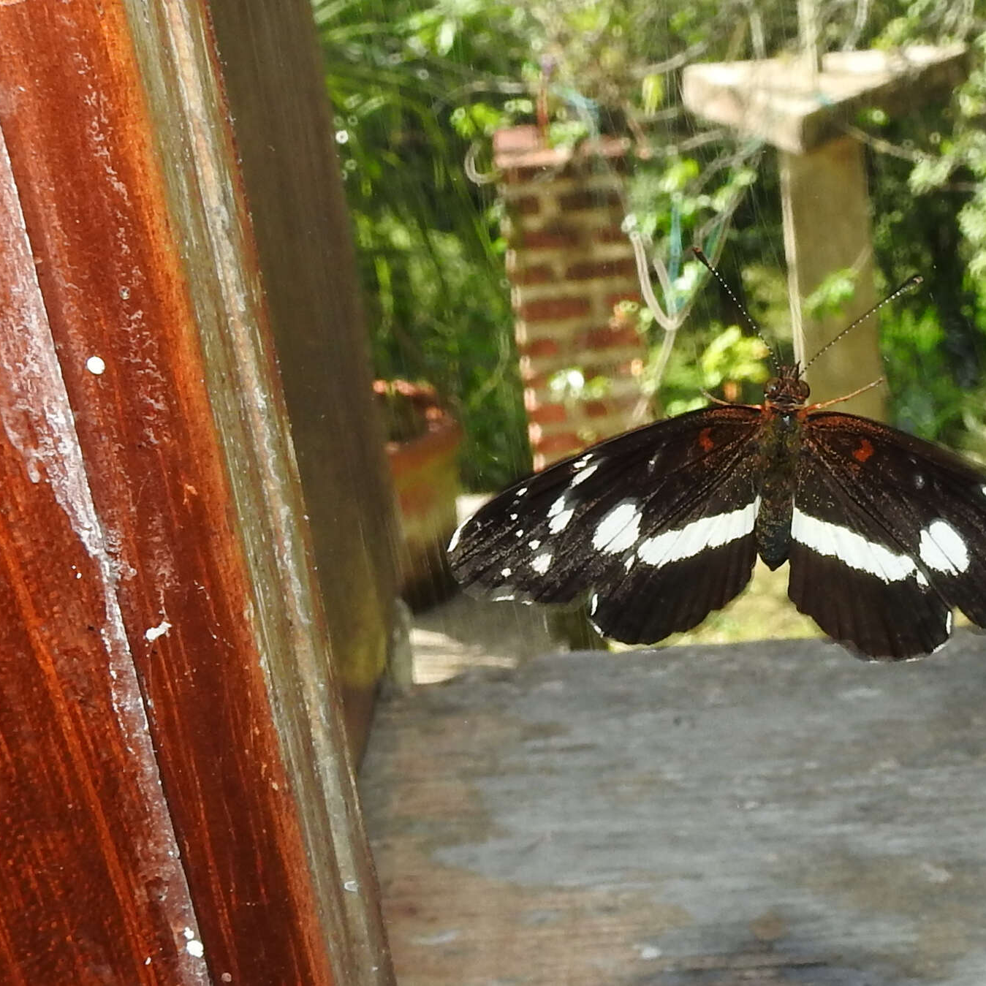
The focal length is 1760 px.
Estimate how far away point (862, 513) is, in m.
2.413
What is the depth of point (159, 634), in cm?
145.8
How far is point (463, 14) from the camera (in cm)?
262.9
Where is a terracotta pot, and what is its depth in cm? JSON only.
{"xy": [424, 485], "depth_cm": 263.7}
